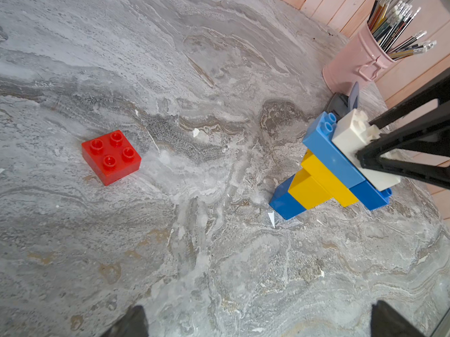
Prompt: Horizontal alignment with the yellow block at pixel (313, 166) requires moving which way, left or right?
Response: right

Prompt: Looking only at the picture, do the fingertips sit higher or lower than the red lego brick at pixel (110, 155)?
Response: lower

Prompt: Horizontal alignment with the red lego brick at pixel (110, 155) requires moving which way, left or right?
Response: left

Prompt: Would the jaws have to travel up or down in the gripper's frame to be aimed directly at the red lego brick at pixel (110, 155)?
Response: up

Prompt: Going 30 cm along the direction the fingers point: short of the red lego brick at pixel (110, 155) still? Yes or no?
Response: no

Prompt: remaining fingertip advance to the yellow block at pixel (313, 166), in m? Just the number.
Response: 0.131

